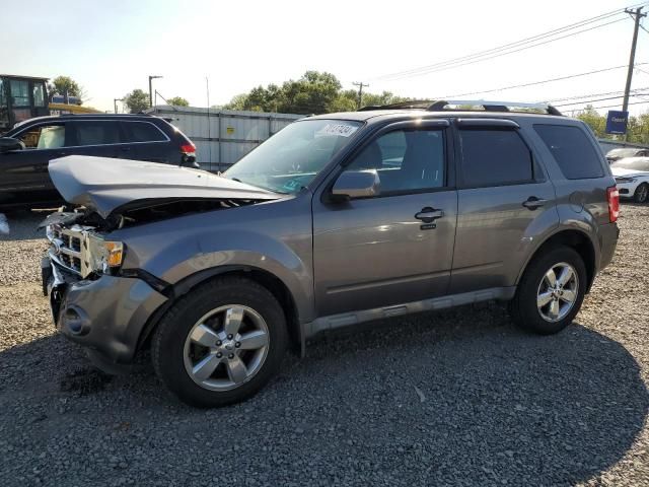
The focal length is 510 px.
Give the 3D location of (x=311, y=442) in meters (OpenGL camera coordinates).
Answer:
(-0.07, -1.10, -2.85)

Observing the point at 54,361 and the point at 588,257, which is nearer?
the point at 54,361

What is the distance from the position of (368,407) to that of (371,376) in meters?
0.40

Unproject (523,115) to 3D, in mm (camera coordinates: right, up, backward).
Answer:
(1706, 1098, -4402)

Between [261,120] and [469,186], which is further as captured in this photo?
[261,120]

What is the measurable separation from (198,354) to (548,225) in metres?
2.90

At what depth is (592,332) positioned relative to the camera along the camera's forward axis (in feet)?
15.1

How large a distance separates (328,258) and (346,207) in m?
0.36

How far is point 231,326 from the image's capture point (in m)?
3.08

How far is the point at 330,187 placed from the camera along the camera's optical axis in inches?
132

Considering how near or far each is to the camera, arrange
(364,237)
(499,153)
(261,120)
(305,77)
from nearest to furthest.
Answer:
(364,237)
(499,153)
(261,120)
(305,77)

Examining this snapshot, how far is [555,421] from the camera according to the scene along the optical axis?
311 cm

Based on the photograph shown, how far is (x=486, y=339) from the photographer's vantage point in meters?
4.35

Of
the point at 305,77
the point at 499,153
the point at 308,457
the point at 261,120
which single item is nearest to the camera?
the point at 308,457

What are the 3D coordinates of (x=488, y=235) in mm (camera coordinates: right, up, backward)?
(1259, 58, -3953)

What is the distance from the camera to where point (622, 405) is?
3.33 meters

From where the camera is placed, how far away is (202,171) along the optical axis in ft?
13.5

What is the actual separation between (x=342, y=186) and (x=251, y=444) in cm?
161

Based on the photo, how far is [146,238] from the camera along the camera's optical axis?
2861 mm

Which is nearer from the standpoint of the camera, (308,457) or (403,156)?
(308,457)

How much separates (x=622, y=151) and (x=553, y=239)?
20.7 m

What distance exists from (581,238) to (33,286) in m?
5.32

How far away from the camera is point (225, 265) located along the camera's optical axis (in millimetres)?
3020
